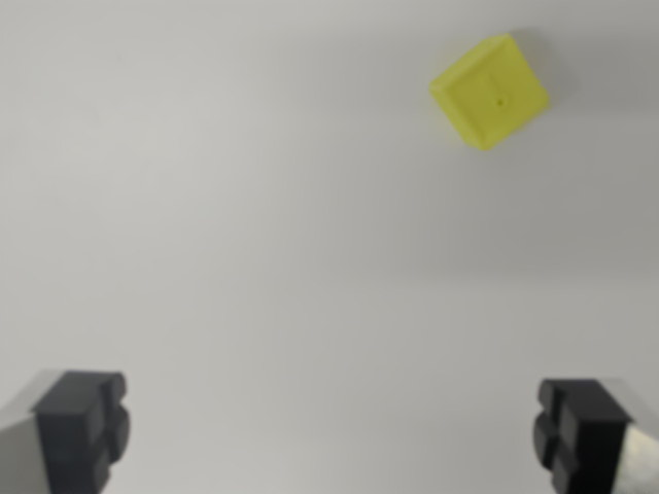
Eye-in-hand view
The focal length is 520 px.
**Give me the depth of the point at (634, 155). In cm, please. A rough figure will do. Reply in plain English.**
From the look of it, the point at (634, 155) is 41 cm from the camera.

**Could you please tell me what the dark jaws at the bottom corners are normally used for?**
Gripping and holding objects.

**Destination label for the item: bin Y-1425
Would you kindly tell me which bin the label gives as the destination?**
The label gives the destination as bin Y-1425.

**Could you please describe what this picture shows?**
A yellow block lies on a plain, pale grey surface, with dark gripper fingers visible at the lower left and lower right edges.

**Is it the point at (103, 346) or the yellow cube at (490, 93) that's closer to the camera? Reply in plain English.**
In the comparison between the point at (103, 346) and the yellow cube at (490, 93), the closer to the camera is the yellow cube at (490, 93).

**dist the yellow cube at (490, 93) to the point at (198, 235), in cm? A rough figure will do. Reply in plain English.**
The yellow cube at (490, 93) and the point at (198, 235) sit about 25 cm from each other.

